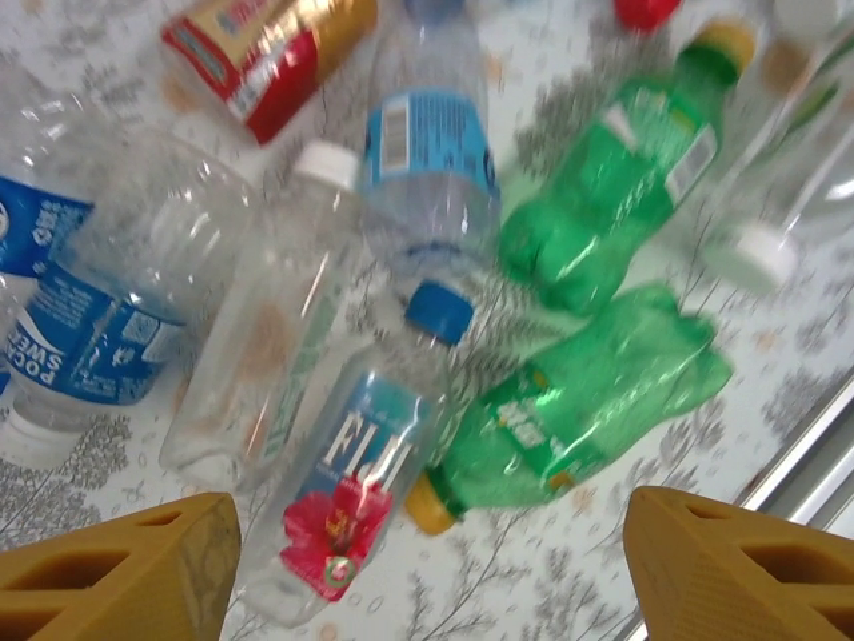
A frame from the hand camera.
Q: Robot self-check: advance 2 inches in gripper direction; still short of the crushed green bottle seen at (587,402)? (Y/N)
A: Y.
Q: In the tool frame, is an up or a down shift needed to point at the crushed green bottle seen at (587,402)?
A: Shift down.
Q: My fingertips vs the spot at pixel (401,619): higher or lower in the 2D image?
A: The fingertips are higher in the 2D image.
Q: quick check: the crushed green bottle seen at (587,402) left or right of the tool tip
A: Looks like right.
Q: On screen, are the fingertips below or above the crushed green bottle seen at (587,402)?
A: In the picture, the fingertips are below the crushed green bottle seen at (587,402).
